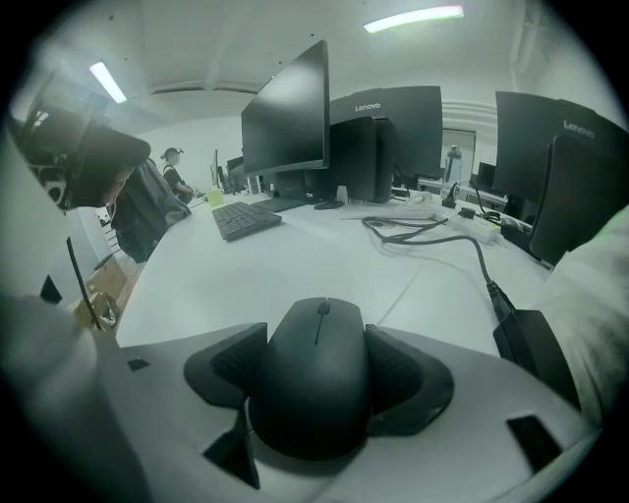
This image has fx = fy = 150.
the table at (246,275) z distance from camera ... 18.1 centimeters
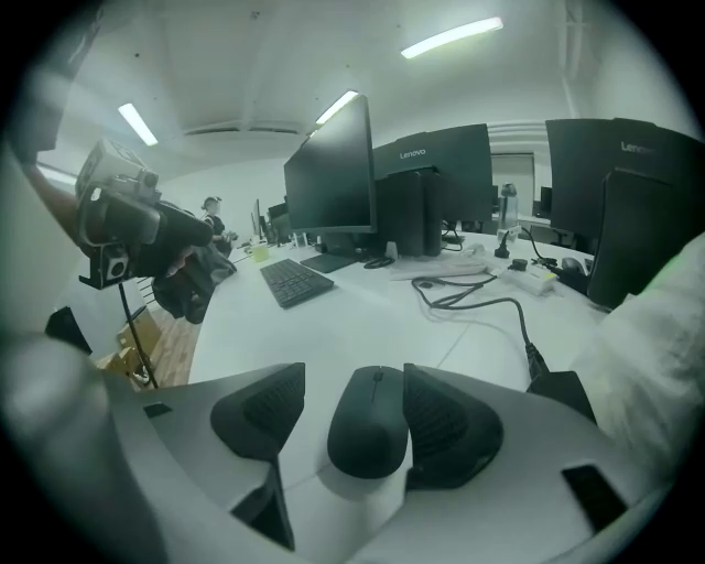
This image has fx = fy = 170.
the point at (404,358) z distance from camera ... 18.8 centimeters
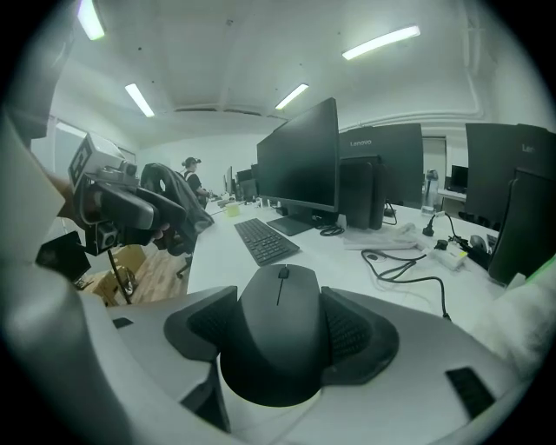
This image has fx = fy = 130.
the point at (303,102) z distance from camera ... 326.2 centimeters
